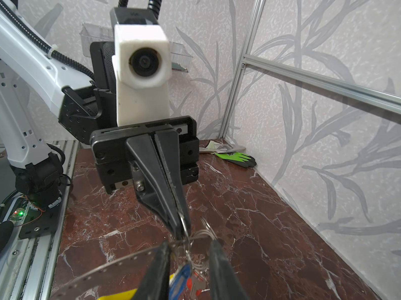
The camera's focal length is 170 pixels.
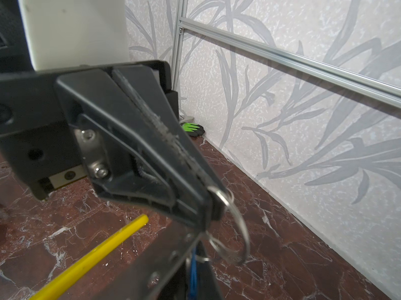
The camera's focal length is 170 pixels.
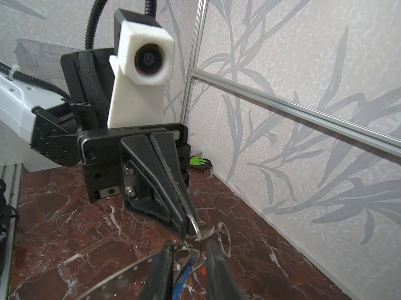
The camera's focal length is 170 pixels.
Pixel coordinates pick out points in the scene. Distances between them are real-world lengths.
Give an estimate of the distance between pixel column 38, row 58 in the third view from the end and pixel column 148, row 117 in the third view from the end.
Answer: Somewhere around 19.7cm.
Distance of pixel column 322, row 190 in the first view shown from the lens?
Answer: It's roughly 58.5cm from the lens.
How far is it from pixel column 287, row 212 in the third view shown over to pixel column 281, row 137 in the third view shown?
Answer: I'd say 25.6cm.
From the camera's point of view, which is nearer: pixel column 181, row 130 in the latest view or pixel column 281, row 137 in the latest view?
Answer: pixel column 181, row 130 in the latest view
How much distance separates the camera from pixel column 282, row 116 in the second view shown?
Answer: Approximately 57.0cm.
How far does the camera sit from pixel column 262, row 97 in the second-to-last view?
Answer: Around 60.2cm.
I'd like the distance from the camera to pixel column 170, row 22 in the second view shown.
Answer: It's about 74.0cm away.
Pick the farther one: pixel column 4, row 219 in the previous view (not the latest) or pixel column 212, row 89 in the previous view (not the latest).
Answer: Pixel column 212, row 89 in the previous view (not the latest), by depth.
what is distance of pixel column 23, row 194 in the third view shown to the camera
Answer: Around 50.0cm.
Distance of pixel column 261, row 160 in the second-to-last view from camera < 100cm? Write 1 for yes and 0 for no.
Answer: 1
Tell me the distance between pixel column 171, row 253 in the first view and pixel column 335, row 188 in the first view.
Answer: Estimated: 62.5cm.
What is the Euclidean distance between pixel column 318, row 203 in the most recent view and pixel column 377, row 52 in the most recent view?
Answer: Best guess: 39.3cm.
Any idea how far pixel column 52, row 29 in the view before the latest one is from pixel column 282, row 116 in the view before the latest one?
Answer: About 59.9cm.
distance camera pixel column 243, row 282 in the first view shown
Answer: Approximately 40.2cm.
